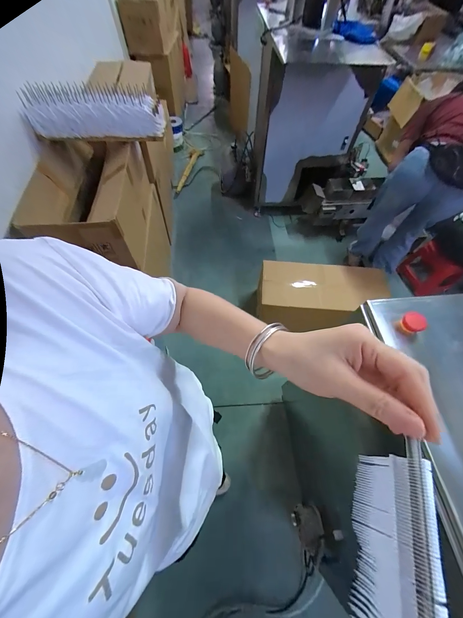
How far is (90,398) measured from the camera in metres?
0.199

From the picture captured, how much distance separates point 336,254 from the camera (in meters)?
1.750

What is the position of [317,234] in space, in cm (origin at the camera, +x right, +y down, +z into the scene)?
(66.8, -57.4, 182.6)

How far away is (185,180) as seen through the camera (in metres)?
2.021

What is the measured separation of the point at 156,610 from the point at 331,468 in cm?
94.0

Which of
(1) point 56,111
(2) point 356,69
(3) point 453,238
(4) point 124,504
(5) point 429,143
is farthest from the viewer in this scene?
(3) point 453,238

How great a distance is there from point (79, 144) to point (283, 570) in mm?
2038

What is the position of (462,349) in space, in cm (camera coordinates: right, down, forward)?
(42.0, 7.4, 42.8)

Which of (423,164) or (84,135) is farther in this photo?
(423,164)

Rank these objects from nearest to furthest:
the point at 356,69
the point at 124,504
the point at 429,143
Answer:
1. the point at 124,504
2. the point at 429,143
3. the point at 356,69

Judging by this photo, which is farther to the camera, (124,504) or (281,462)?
(281,462)

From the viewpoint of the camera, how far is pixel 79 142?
1051 millimetres

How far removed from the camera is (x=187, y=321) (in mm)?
335

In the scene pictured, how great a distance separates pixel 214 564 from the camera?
1064 mm

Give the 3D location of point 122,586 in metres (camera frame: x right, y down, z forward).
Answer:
(-0.097, 0.248, 0.211)

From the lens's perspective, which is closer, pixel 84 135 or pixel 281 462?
pixel 84 135

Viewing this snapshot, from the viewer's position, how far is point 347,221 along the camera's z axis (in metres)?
1.746

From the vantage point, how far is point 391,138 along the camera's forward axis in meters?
2.128

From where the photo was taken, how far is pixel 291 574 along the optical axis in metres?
0.964

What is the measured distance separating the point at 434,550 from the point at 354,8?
7.295 feet

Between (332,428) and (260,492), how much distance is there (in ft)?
1.635

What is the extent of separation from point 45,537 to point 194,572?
4.501 ft

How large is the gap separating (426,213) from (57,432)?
1.605m
